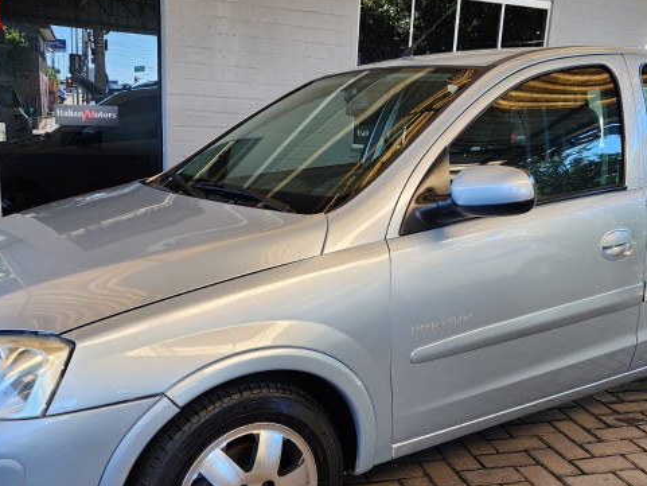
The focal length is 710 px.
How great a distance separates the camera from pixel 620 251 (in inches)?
116

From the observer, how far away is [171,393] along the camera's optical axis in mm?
1956

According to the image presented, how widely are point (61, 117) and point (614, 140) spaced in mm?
4560

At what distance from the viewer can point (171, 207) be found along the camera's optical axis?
107 inches

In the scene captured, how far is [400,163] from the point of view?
250 centimetres

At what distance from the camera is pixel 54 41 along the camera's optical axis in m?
5.91

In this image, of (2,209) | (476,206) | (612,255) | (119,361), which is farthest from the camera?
(2,209)

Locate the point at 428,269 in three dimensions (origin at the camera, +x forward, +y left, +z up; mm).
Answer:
(2430, -356, -94)

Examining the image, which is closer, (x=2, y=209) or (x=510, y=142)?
(x=510, y=142)

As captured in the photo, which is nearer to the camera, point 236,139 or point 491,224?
point 491,224

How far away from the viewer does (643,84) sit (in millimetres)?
3192

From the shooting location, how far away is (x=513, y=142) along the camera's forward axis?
2792 mm

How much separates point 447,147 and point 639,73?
120cm

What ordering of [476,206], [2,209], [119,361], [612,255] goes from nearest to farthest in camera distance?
[119,361], [476,206], [612,255], [2,209]

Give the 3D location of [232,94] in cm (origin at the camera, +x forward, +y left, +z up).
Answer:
(653, 83, 133)

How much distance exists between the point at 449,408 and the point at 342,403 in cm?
46

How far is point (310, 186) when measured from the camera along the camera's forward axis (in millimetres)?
2628

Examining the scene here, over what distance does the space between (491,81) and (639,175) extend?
0.84 metres

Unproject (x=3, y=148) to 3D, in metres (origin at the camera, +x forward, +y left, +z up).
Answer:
(5.76, 2.57, 0.75)

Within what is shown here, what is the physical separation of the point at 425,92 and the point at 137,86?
401 cm

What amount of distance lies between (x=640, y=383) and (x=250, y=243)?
2997mm

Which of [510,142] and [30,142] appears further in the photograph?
[30,142]

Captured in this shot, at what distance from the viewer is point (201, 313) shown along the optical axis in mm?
2031
